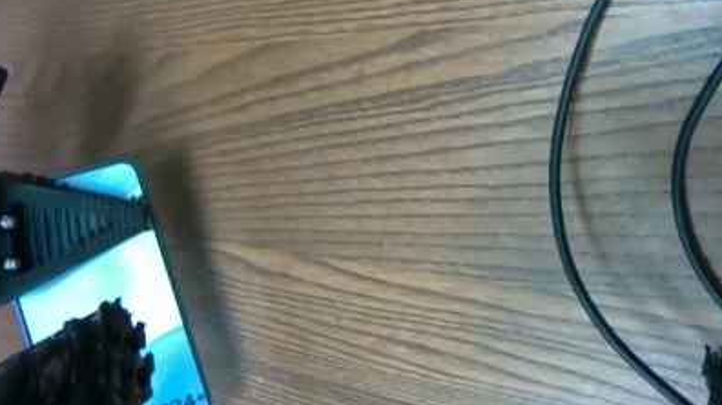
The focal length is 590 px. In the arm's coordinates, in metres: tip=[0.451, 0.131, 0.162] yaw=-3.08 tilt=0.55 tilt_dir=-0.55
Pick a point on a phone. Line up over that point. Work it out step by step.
Phone: pixel (126, 272)
Going straight down, the gripper lands at: (623, 165)
Gap right in the picture ~ -0.250 m
Gap up in the picture ~ -0.074 m
Picture right, in the arm's axes = (cos(yaw), sin(yaw)) = (cos(-3.08), sin(-3.08)) = (-0.998, -0.062)
Picture up, in the arm's axes = (-sin(yaw), cos(yaw)) = (0.062, -0.998)
Move = gap right * picture right + gap up * picture up = -0.250 * (-0.998, -0.062) + (-0.074) * (0.062, -0.998) = (0.245, 0.089) m
Goal = tip + move = (0.451, 0.131) + (0.245, 0.089) = (0.696, 0.220) m
Length of the move = sqrt(0.245**2 + 0.089**2) = 0.261 m
Lined up before the move (within 0.02 m)? 0.261 >= 0.02, so no
